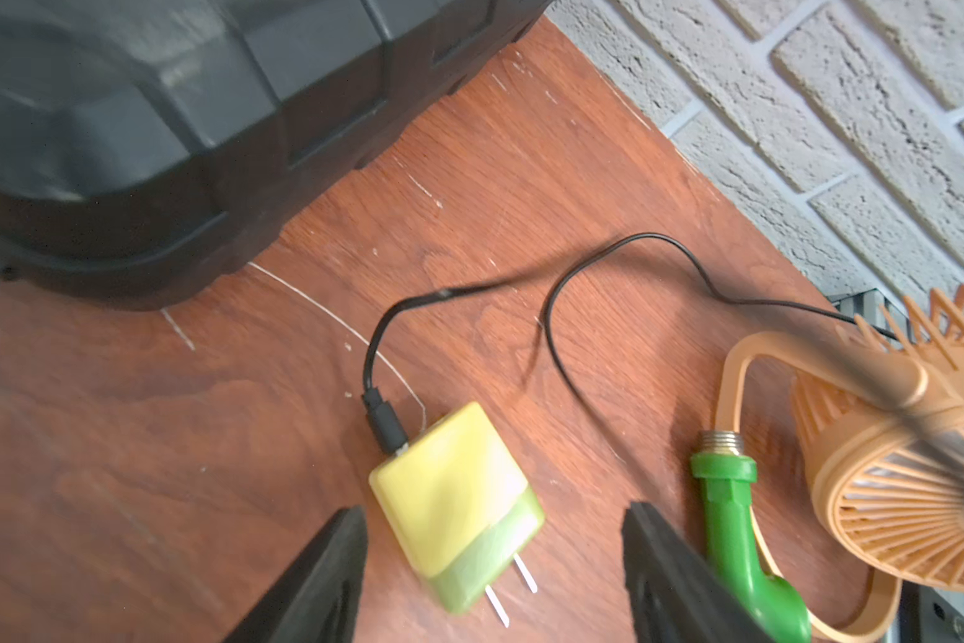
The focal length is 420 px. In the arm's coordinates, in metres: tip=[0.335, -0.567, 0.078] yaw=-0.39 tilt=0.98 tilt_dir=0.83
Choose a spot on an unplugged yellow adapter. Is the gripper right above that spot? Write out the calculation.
Unplugged yellow adapter: at (453, 479)
Going straight down, the gripper lands at: (443, 503)
Error right in the image ~ 0.003 m
Error up in the image ~ 0.007 m
Image right, in the arm's axes = (cos(yaw), sin(yaw)) = (cos(-0.39), sin(-0.39)) = (0.925, -0.380)
Image up, in the arm's axes = (-sin(yaw), cos(yaw)) = (0.380, 0.925)
Move = error right * image right + error up * image up = 0.003 * (0.925, -0.380) + 0.007 * (0.380, 0.925) = (0.005, 0.005) m
Goal = tip + move = (0.335, -0.567) + (0.005, 0.005) = (0.340, -0.562) m
Length of the move = sqrt(0.005**2 + 0.005**2) = 0.007 m
Lined up (within 0.02 m)? 0.007 < 0.02, so yes
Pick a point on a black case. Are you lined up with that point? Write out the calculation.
Black case: at (169, 61)
Going straight down, the gripper lands at: (443, 503)
Error right in the image ~ -0.080 m
Error up in the image ~ 0.077 m
Image right, in the arm's axes = (cos(yaw), sin(yaw)) = (cos(-0.39), sin(-0.39)) = (0.925, -0.380)
Image up, in the arm's axes = (-sin(yaw), cos(yaw)) = (0.380, 0.925)
Move = error right * image right + error up * image up = -0.080 * (0.925, -0.380) + 0.077 * (0.380, 0.925) = (-0.045, 0.102) m
Goal = tip + move = (0.335, -0.567) + (-0.045, 0.102) = (0.290, -0.465) m
Length of the move = sqrt((-0.045)**2 + 0.102**2) = 0.111 m
Lined up (within 0.02 m)? 0.111 >= 0.02, so no
